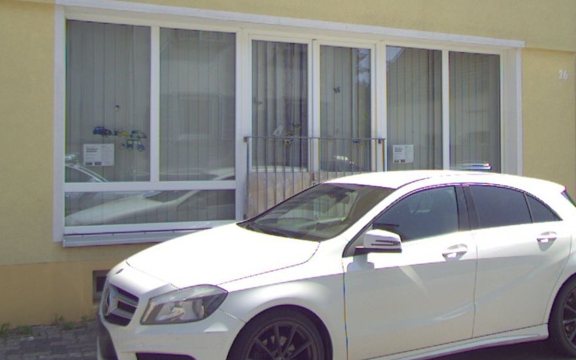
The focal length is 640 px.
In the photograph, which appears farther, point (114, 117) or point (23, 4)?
point (114, 117)

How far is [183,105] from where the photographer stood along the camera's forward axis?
6.86m

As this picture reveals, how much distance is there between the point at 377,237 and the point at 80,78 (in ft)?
12.1

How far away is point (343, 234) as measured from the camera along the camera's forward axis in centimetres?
427

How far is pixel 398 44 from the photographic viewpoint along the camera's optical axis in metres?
7.90

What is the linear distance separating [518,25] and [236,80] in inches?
150

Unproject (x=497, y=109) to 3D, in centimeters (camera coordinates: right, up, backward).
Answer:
(273, 88, -839)

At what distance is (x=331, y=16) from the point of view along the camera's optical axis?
6.99 m

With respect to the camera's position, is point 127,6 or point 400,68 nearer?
point 127,6

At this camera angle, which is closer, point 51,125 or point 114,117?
point 51,125

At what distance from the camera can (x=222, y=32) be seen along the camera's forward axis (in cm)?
701

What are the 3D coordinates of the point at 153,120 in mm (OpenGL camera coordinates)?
(-1381, 590, -6558)

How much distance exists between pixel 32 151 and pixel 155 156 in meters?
1.27

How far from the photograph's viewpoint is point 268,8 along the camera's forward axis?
6.70m

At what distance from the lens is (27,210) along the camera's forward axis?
5869 millimetres

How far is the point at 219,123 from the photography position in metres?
7.04

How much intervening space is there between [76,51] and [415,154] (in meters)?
4.20

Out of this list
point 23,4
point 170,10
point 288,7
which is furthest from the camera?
point 288,7

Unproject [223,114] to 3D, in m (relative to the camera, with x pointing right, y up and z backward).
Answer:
(-0.72, 0.70, -7.08)

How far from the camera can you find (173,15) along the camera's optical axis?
21.2ft

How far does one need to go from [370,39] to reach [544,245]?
3.43m

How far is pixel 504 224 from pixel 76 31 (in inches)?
172

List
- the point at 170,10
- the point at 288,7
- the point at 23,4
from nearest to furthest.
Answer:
the point at 23,4, the point at 170,10, the point at 288,7
